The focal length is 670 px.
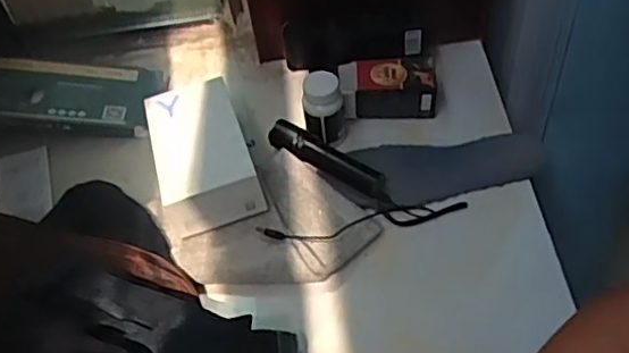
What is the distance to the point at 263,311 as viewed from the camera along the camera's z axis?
2.154ft

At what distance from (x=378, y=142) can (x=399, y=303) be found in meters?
0.20

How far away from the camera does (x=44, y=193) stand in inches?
29.76

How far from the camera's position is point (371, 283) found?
26.28 inches

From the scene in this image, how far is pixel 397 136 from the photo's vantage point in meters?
0.78

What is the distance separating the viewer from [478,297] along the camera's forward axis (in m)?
0.66

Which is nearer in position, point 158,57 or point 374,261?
point 374,261

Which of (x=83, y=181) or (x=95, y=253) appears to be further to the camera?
(x=83, y=181)

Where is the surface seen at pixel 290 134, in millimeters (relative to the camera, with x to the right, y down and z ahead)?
(-27, -47, 757)

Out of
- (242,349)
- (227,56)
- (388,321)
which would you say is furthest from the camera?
(227,56)

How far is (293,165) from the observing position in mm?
740

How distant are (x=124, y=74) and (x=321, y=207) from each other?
0.32 m

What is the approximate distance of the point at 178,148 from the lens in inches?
27.51

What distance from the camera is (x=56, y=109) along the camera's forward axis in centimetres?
79.4

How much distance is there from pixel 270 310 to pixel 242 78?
0.32m

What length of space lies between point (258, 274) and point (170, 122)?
0.655ft

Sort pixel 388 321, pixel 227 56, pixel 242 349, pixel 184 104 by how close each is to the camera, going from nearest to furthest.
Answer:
pixel 242 349, pixel 388 321, pixel 184 104, pixel 227 56

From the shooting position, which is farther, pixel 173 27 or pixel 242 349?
pixel 173 27

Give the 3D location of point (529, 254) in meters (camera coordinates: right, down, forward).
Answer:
(0.217, 0.079, 0.677)

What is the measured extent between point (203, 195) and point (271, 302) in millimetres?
124

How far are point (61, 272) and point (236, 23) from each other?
412 millimetres

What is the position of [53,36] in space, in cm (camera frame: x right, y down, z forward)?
(-32.7, -17.6, 85.5)

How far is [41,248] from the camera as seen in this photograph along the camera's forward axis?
2.027 feet
